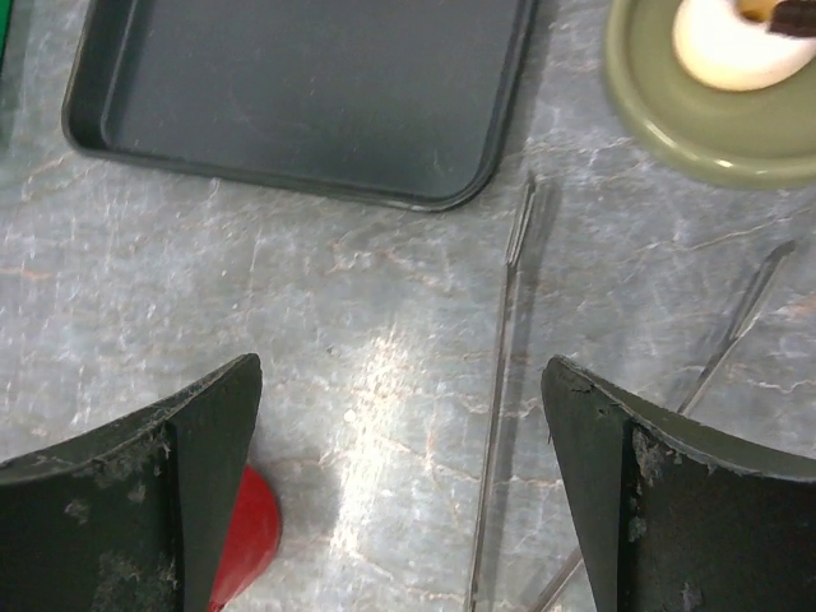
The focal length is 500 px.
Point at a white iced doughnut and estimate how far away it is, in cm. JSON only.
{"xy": [729, 51], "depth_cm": 24.4}
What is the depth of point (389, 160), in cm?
32.1
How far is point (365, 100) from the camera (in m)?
0.332
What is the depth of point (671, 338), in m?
0.262
